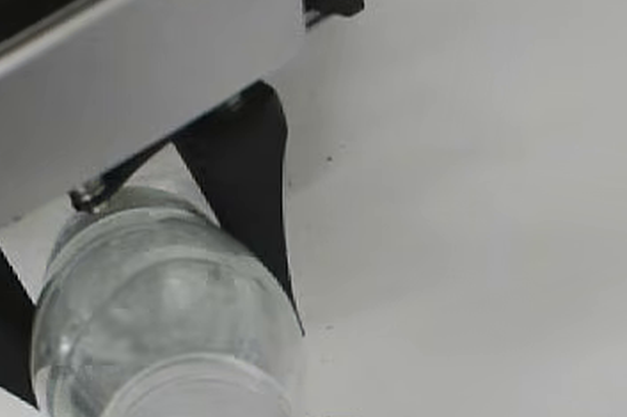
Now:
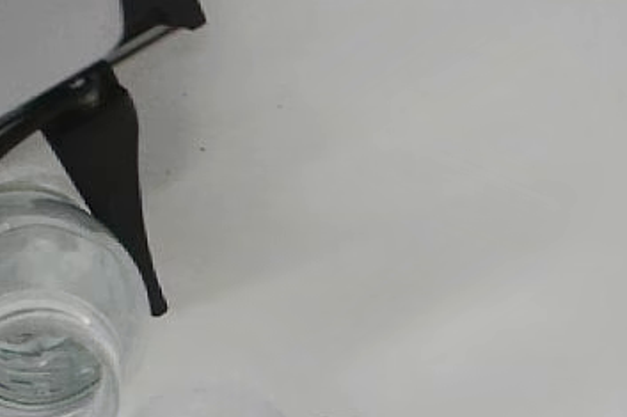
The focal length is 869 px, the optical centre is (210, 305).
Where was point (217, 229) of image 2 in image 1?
[358, 241]
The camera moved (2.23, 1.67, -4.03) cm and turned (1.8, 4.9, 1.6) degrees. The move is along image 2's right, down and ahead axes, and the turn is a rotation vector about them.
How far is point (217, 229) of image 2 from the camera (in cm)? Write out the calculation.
Same point in image 1: (358, 241)
Lens distortion: small
Without the rotation = (358, 241) rotated by (-1.8, -4.9, -1.6) degrees = (281, 266)
Parallax in x = 281 - 217 = 64 px
Pixels from centre = 281 - 210 = 71 px
Depth = (focal length * move right - pixels from centre * move ahead) / parallax = (869 * 2.23 - 71 * (-4.03)) / 64 = (1937.87 - (-286.13)) / 64 = 2224 / 64 = 34.8 cm
